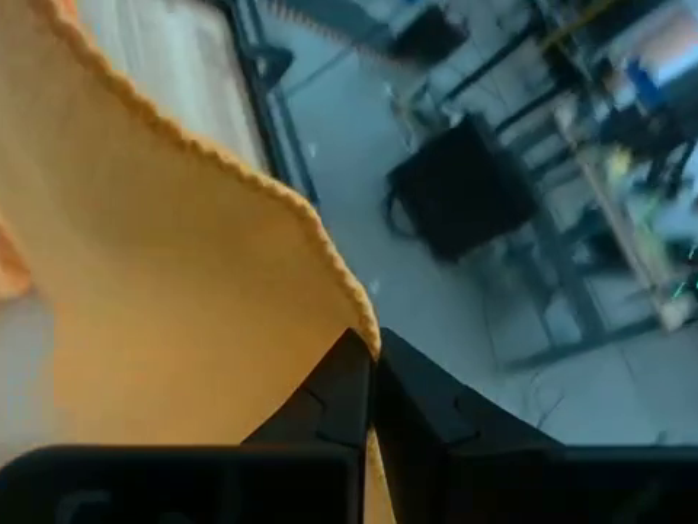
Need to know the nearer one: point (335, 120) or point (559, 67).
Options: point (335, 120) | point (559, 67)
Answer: point (335, 120)
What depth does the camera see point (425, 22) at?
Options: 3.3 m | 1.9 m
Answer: 3.3 m
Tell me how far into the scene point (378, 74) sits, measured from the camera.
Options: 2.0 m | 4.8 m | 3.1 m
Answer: 3.1 m
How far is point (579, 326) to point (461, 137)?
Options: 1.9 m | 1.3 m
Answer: 1.3 m
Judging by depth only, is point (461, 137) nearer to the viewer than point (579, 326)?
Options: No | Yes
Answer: Yes
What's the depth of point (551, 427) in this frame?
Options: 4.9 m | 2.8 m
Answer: 2.8 m
